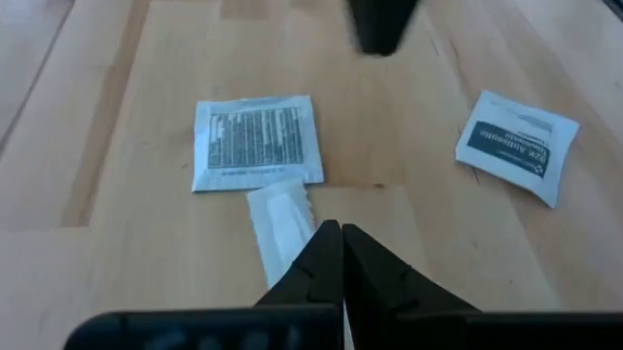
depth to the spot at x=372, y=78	191 millimeters
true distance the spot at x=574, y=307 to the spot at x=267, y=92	160 millimeters
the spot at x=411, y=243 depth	139 millimeters
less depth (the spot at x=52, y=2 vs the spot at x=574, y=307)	the spot at x=574, y=307
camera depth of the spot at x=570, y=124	178 millimeters
